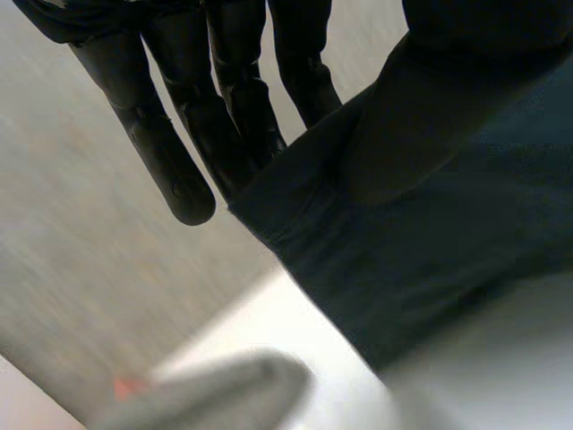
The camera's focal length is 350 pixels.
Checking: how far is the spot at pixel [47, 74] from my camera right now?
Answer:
22.1 in from the camera.
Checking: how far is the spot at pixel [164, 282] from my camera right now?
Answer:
25.4 in from the camera.
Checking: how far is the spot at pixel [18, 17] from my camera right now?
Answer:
21.4 in from the camera.
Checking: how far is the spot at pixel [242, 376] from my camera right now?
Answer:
14.2 in from the camera.
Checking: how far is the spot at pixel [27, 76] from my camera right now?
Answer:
21.8 in from the camera.
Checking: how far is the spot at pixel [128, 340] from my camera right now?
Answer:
25.2 in from the camera.
